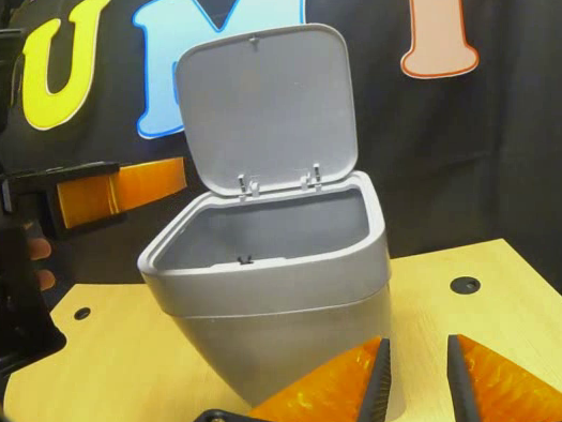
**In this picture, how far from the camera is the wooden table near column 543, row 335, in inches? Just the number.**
13.6

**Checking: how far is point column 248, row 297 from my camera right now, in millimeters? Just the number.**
240

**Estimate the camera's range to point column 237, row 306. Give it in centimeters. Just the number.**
24.7

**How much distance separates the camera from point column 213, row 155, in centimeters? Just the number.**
39.3

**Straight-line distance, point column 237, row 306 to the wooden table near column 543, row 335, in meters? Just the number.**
0.414

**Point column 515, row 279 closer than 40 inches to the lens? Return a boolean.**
true

